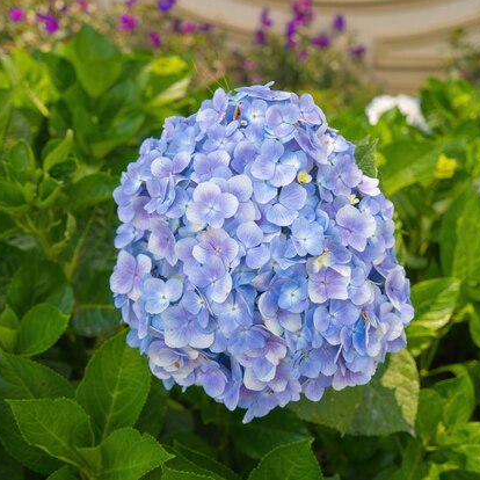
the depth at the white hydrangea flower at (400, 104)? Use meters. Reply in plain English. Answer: The distance from the camera to the white hydrangea flower at (400, 104) is 2.29 m.
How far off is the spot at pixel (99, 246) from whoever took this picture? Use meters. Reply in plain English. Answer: The z-distance from the camera to the spot at pixel (99, 246) is 1.35 m.
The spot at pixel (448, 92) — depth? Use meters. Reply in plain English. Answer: By my estimate, the spot at pixel (448, 92) is 1.88 m from the camera.
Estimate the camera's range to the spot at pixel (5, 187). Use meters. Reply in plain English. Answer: The distance between the camera and the spot at pixel (5, 187) comes out to 1.20 m.
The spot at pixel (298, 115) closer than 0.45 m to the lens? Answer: no
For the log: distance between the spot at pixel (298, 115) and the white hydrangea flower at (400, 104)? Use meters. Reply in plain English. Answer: Between the spot at pixel (298, 115) and the white hydrangea flower at (400, 104), the distance is 1.29 m.
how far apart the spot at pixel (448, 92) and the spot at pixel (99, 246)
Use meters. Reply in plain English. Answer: The spot at pixel (448, 92) and the spot at pixel (99, 246) sit about 0.80 m from each other.
